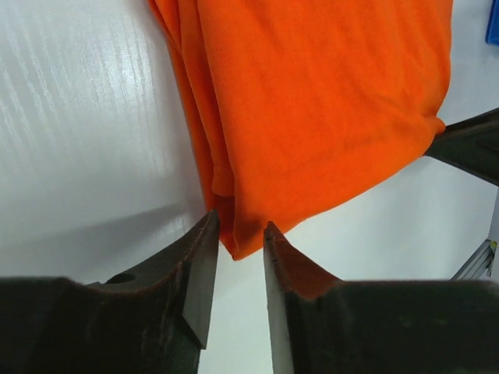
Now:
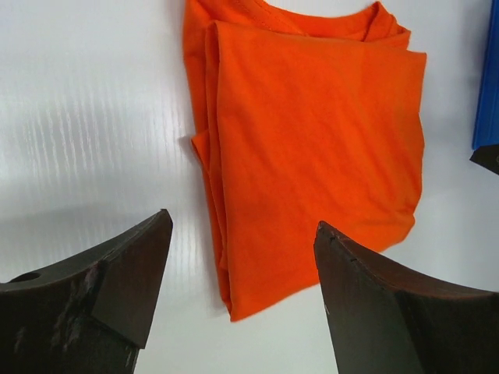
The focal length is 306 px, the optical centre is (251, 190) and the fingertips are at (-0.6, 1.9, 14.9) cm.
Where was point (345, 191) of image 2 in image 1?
[371, 76]
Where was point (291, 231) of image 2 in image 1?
[308, 134]
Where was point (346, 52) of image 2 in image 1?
out of view
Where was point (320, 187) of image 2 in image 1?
[342, 70]
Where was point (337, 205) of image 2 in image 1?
[362, 96]
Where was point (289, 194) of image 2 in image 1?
[304, 79]
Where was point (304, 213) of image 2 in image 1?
[323, 108]
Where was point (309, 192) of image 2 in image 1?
[329, 78]
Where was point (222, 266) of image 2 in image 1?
[217, 190]
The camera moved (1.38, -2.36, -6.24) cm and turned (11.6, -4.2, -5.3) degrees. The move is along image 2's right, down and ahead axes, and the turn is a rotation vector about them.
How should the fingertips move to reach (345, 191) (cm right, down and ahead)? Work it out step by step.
Match in image 1: (371, 76)
Lens distortion: small
With the camera's turn undone = (371, 76) rotated by (-11.6, 4.2, 5.3) degrees = (398, 152)
Shift in x = 398 − 345 = 53 px
Pixels from centre = 398 − 251 = 147 px
Depth = (focal length × move right − pixels from centre × move ahead) ÷ shift = (306 × 1.38 − 147 × (-6.24)) ÷ 53 = (422.28 − (-917.28)) ÷ 53 = 1339.56 ÷ 53 = 25.3 cm
Right of the camera = (x − centre x) × depth ÷ focal length = (345 − 251) × 25.3 ÷ 306 = 7.8 cm
Down from the camera = (y − centre y) × depth ÷ focal length = (191 − 190) × 25.3 ÷ 306 = 0.1 cm
From the fingertips = (right, down, depth) − fingertips = (7.8, 0.1, 25.3) − (-0.6, 1.9, 14.9) = (8.4, -1.8, 10.4) cm
Would the fingertips close on that exact spot? no
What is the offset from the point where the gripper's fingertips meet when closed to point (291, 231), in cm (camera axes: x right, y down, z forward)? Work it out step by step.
Match in image 1: (308, 134)
Lens distortion: small
With the camera's turn undone = (308, 134) rotated by (-11.6, 4.2, 5.3) degrees = (333, 203)
Shift in x = 333 − 291 = 42 px
Pixels from centre = 333 − 251 = 82 px
Depth = (focal length × move right − pixels from centre × move ahead) ÷ shift = (306 × 1.38 − 82 × (-6.24)) ÷ 42 = (422.28 − (-511.68)) ÷ 42 = 933.96 ÷ 42 = 22.2 cm
Right of the camera = (x − centre x) × depth ÷ focal length = (291 − 251) × 22.2 ÷ 306 = 2.9 cm
Down from the camera = (y − centre y) × depth ÷ focal length = (231 − 190) × 22.2 ÷ 306 = 3.0 cm
From the fingertips = (right, down, depth) − fingertips = (2.9, 3.0, 22.2) − (-0.6, 1.9, 14.9) = (3.5, 1.1, 7.3) cm
Would the fingertips close on that exact spot? no
